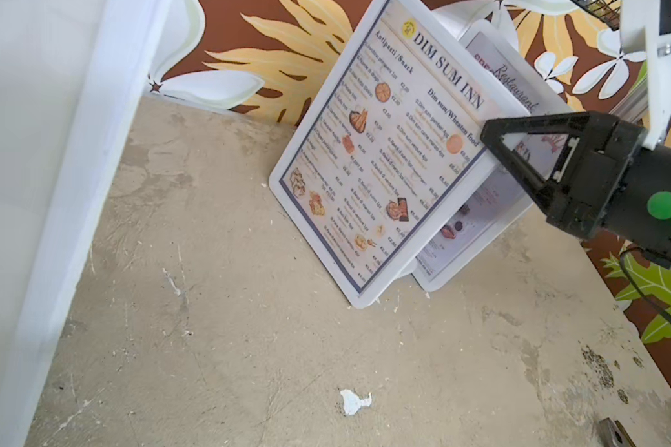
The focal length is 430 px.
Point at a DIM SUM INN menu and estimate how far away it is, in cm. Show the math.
Pixel: (382, 166)
Edges: (306, 238), (462, 47)
Apparent size = sqrt((462 - 306)^2 + (238 - 47)^2) = 247 px
Physical size: about 21.5 cm
Depth = focal length * physical size / apparent size = 430 * 21.5 / 247 = 37.4 cm
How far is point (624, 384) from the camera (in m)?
0.59
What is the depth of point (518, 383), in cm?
48.5
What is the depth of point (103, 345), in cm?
29.7
